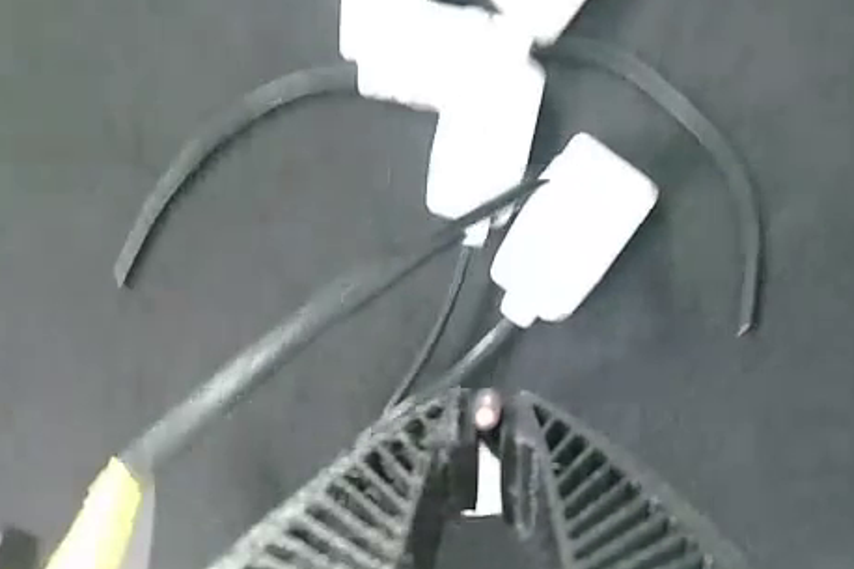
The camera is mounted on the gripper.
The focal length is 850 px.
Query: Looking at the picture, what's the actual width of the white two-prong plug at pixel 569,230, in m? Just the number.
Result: 0.03
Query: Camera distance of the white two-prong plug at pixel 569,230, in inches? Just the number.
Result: 10
